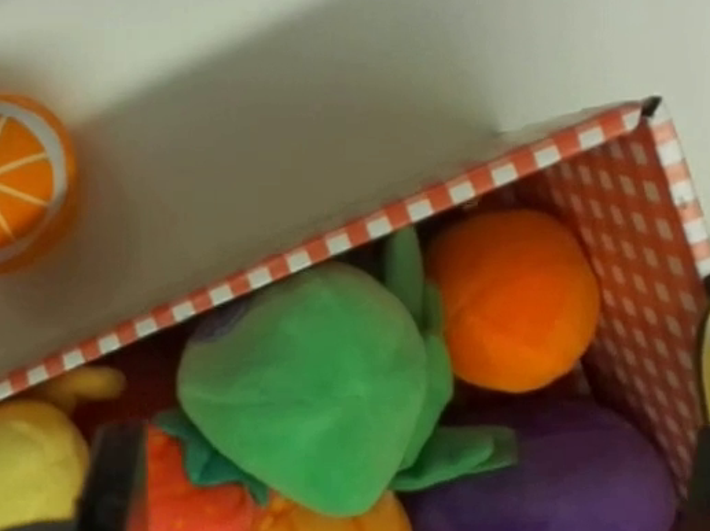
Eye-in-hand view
If an outpainting tool extended the scene outward past the orange toy at (510, 272), away from the green plush toy at (315, 371), which border would grow, left or right?
right
If a tracker's offset is estimated x minus true x (rightward positive), and it put the estimate on the purple toy at (534, 528) when the truth was the green plush toy at (315, 371), is the offset positive or negative?
positive
